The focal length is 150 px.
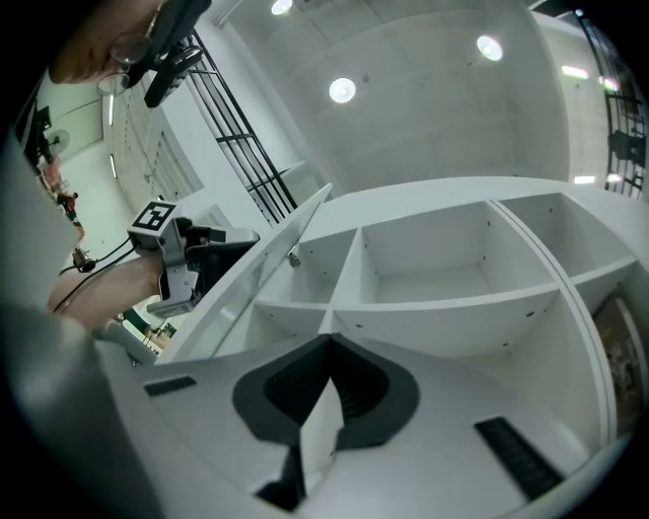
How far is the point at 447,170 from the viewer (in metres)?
3.161

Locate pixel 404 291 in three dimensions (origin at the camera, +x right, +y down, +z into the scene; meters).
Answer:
(0.266, 0.117, 0.508)

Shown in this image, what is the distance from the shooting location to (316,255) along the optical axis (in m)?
0.666

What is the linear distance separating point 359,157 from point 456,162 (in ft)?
8.696

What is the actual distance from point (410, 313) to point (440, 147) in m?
4.756

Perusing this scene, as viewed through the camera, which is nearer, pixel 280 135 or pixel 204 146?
pixel 204 146

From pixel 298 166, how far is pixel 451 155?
12.832 ft

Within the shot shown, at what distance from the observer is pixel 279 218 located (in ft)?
7.752

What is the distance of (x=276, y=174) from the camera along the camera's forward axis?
2325mm

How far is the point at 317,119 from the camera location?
10.800 feet

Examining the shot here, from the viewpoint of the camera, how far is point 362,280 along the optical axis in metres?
0.433

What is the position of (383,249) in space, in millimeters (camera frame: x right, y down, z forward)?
(192, -31, 522)

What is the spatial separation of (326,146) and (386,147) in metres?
1.645

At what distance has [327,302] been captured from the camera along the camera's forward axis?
64.2 centimetres

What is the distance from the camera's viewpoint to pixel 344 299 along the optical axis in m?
0.322

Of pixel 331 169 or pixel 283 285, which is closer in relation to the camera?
pixel 283 285

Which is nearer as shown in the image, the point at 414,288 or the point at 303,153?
the point at 414,288
